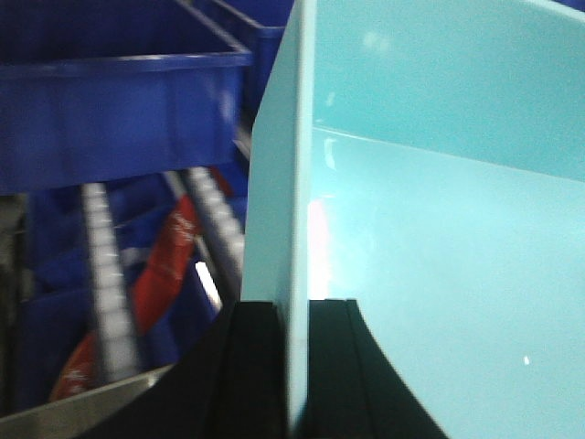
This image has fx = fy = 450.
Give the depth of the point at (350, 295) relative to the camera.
About 19.9 centimetres
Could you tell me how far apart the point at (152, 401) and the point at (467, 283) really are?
About 18.3 centimetres
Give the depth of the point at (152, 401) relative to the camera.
About 7.5 centimetres
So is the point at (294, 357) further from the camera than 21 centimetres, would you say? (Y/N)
N
